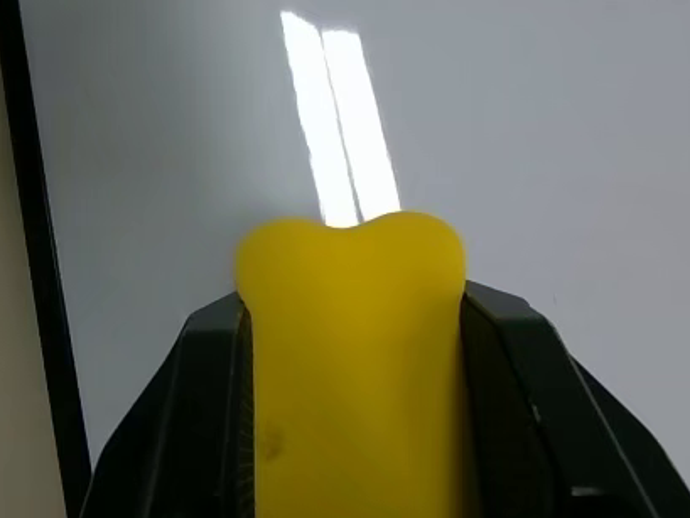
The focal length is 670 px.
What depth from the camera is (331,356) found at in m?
0.09

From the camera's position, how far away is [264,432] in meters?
0.08

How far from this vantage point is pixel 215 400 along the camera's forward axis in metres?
0.07

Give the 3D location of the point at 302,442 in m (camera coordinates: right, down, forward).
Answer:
(-0.005, 0.023, 0.082)

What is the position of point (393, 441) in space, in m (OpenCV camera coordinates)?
(0.006, 0.022, 0.083)

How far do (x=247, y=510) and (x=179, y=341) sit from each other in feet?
0.07

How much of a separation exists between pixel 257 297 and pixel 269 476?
2.3 cm

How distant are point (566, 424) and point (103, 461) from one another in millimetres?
45

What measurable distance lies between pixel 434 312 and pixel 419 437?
0.02 m

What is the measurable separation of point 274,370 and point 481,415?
2.6 centimetres

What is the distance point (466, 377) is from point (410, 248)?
0.75 inches

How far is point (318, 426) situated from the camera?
0.08 metres

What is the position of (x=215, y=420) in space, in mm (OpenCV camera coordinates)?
(-13, 16, 66)

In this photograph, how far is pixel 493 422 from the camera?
0.08 meters

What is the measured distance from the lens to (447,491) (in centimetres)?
8.2

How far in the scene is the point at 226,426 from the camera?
0.07 m

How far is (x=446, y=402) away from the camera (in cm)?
8.6

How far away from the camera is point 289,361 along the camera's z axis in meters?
0.09
